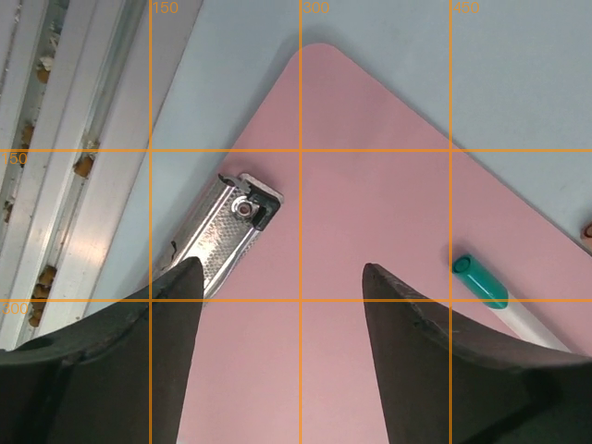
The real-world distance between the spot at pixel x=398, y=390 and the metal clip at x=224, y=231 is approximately 99 millimeters.
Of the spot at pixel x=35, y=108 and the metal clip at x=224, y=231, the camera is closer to the metal clip at x=224, y=231.
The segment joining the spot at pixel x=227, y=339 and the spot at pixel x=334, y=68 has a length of 139 millimeters.
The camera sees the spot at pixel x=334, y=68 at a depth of 154 millimeters.
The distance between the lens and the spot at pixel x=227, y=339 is 203 millimeters.
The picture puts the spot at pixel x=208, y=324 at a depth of 198 millimeters.
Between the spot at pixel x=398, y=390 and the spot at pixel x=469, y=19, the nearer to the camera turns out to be the spot at pixel x=398, y=390.
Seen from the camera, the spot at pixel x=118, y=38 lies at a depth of 159 millimeters.
